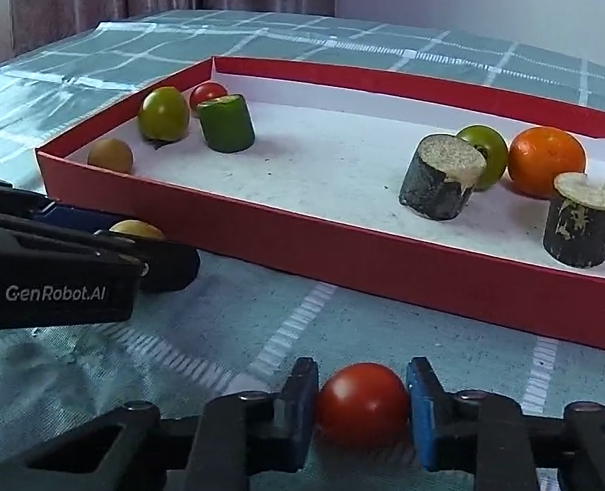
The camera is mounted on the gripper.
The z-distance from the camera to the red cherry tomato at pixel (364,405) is 12.6 centimetres.
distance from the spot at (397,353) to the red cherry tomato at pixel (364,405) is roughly 6.2 centimetres
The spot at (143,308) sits 20.8 centimetres from the camera.
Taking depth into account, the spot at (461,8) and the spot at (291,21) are 66.9 centimetres apart.
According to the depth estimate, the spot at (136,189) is 23.3 centimetres from the camera.
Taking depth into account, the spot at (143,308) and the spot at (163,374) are 4.0 centimetres apart.
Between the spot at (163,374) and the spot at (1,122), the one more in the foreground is the spot at (163,374).
